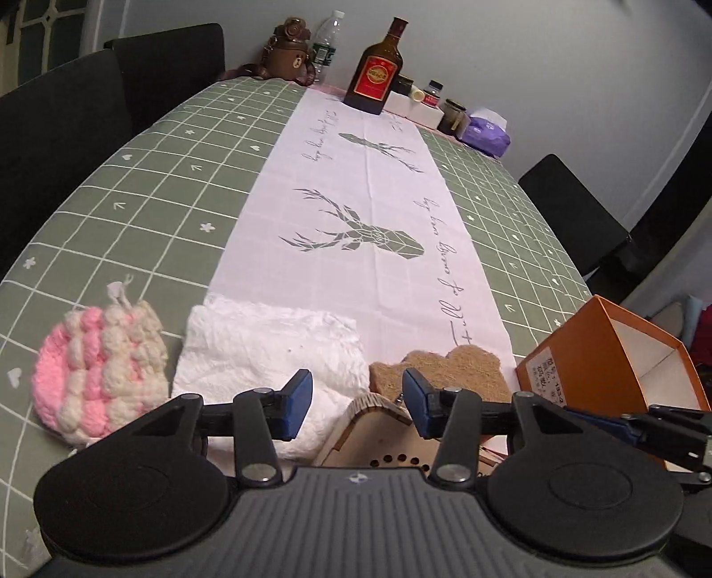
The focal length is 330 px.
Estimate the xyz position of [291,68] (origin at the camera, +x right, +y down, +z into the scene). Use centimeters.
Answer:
(-16.2, -57.0, 67.7)

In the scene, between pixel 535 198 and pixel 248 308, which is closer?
pixel 248 308

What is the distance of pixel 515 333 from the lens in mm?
345

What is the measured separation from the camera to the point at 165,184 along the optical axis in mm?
296

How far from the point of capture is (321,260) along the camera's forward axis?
306 mm

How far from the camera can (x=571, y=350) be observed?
0.242 metres

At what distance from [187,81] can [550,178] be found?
0.903m

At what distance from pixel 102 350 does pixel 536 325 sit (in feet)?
1.416

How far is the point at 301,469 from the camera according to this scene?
0.199 feet

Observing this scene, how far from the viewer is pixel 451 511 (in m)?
0.048

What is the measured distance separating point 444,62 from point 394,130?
0.334 meters

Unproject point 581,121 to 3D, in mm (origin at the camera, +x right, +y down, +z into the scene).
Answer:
(774, -603, 826)

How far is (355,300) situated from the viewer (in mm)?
288

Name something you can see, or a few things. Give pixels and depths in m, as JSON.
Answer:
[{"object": "green grid tablecloth", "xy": [134, 178], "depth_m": 0.284}]

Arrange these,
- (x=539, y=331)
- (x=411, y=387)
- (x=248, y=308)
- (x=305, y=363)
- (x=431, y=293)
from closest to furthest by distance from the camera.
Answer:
(x=411, y=387) → (x=305, y=363) → (x=248, y=308) → (x=431, y=293) → (x=539, y=331)

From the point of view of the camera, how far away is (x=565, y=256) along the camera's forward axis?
578 mm

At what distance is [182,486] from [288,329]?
0.165 m

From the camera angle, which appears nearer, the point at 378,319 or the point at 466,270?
the point at 378,319
